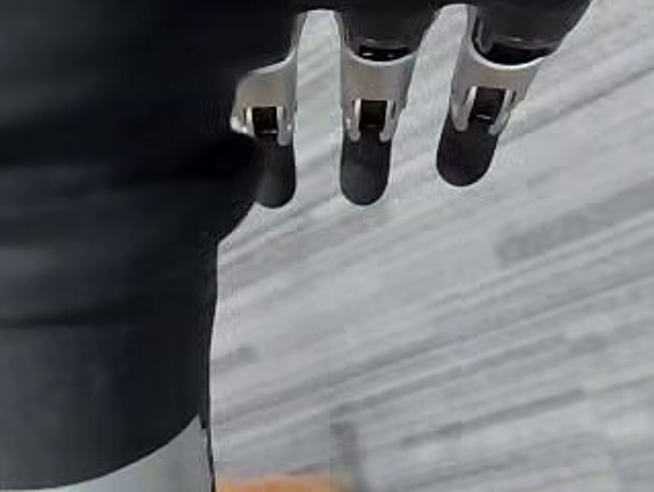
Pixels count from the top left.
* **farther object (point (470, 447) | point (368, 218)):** point (368, 218)
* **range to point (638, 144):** 603 mm
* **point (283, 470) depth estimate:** 697 mm
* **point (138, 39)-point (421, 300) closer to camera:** point (138, 39)
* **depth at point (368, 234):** 736 mm
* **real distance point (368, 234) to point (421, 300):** 111 mm
